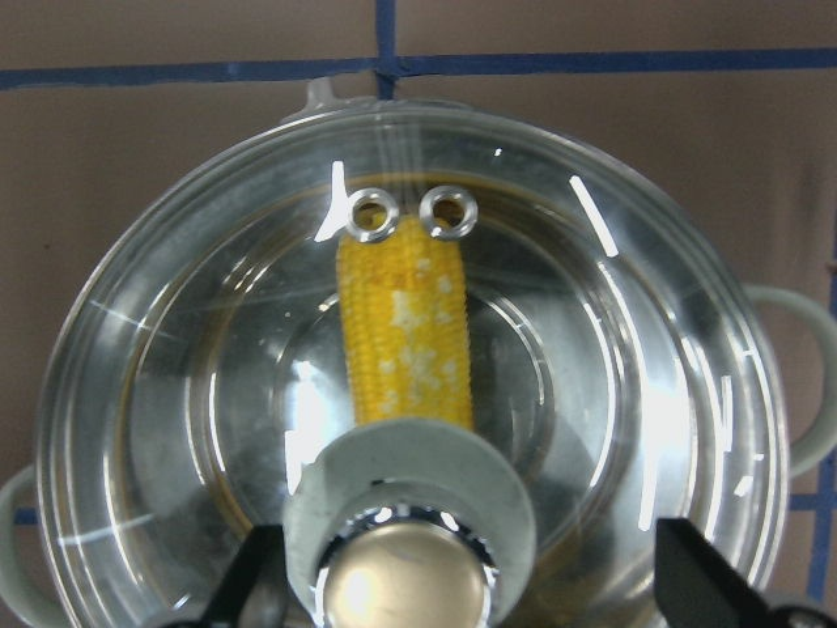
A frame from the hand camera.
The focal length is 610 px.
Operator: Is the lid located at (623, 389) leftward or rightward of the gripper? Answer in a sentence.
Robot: Aligning the TCP with the lid located at (623, 389) requires a shift to the right.
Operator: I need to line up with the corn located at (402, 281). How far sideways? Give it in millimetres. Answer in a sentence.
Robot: I need to move sideways to line up with the corn located at (402, 281), and the move is 19 millimeters to the left.
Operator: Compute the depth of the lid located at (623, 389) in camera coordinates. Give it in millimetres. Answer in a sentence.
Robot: The distance between the lens and the lid located at (623, 389) is 276 millimeters.
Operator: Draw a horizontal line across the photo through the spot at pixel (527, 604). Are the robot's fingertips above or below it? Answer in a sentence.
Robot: The robot's fingertips appear above the spot at pixel (527, 604) in the photo.
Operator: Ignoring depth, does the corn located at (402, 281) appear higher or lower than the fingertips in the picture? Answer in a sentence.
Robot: In the picture, the corn located at (402, 281) appears higher than the fingertips.
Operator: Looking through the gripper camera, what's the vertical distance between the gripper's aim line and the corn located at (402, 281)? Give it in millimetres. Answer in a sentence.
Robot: According to the wrist camera, the corn located at (402, 281) sits relative to the claw's center line at 62 millimeters up.
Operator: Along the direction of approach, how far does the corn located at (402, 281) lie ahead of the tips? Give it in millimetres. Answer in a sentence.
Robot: The corn located at (402, 281) lies ahead of the gripper tips, along the gripper axis, by 77 millimeters.
